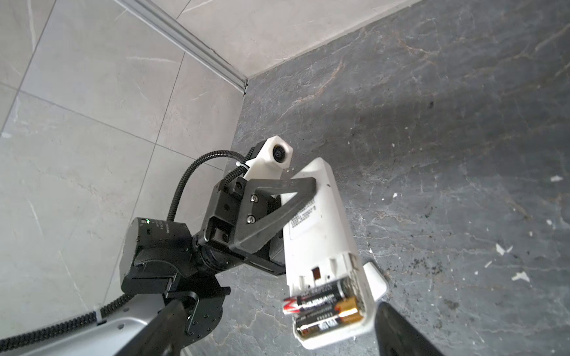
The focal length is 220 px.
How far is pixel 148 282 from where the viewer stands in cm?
21.6

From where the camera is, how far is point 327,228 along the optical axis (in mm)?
146

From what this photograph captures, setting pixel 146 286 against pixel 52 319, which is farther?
pixel 52 319

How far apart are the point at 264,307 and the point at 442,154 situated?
1.195 ft

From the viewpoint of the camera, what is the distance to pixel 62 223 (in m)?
0.473

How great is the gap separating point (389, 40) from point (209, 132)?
1.736 ft

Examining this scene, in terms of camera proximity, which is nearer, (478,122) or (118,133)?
(478,122)

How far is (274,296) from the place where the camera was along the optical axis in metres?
0.391

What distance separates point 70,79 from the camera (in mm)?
477

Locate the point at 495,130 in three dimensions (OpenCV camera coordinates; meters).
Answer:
(0.231, -0.049, 0.248)

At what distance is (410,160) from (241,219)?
237 millimetres

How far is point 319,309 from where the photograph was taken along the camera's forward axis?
118 mm

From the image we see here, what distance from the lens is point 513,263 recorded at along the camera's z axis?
21.0 cm

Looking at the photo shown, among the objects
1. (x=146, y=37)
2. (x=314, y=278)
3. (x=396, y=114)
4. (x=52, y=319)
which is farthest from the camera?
(x=146, y=37)

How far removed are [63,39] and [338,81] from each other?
58.2 cm

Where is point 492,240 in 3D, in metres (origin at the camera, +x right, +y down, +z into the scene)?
(0.209, 0.060, 0.223)

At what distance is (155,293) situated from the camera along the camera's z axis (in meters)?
0.230

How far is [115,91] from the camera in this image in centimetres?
53.1

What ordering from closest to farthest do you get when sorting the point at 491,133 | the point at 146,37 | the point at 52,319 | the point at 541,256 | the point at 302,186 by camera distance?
the point at 302,186
the point at 541,256
the point at 491,133
the point at 52,319
the point at 146,37

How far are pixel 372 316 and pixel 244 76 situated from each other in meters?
0.749

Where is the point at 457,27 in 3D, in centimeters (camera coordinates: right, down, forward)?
(23.2, -18.9, 30.8)

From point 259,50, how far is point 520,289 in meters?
0.650

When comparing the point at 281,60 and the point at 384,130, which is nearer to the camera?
the point at 384,130
